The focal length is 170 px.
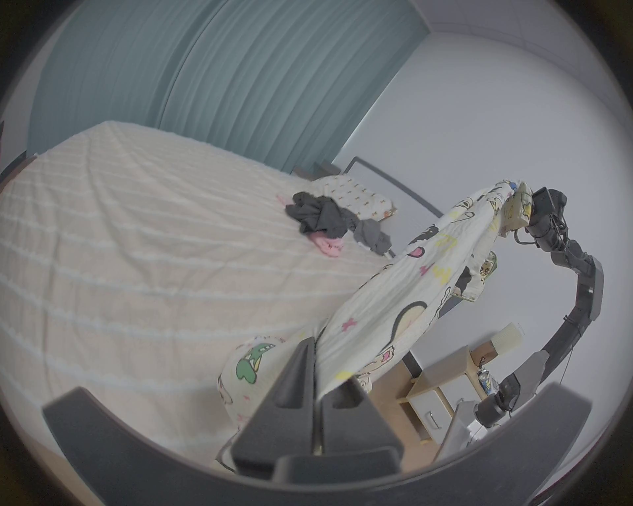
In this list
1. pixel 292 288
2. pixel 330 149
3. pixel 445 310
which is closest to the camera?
pixel 292 288

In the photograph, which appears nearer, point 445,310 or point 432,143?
point 445,310

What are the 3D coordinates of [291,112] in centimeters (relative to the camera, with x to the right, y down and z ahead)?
(-21.1, -123.8, 123.5)

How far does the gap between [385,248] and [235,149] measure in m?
1.452

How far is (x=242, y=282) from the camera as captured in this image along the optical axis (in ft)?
1.129

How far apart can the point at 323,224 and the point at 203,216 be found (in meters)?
0.397

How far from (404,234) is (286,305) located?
1057 mm

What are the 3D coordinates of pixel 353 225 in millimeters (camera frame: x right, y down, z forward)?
(242, -173, 1069)

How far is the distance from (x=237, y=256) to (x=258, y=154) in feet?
4.609

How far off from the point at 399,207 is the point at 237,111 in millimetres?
1477

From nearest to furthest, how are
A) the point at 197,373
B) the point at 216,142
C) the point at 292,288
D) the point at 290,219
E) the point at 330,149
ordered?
the point at 197,373 < the point at 292,288 < the point at 290,219 < the point at 216,142 < the point at 330,149

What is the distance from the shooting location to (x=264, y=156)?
1.434 metres

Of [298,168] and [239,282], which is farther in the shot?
[298,168]

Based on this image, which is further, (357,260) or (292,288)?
(357,260)

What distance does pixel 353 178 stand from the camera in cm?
145.2

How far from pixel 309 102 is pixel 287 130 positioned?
0.323 meters

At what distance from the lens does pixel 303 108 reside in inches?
49.13

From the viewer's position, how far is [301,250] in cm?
57.0

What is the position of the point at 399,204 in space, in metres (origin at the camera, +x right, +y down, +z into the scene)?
(0.626, -0.365, 1.174)

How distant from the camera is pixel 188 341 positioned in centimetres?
20.0

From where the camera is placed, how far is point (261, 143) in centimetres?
133.7

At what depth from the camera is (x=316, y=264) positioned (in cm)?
55.5

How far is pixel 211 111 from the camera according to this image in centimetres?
95.0
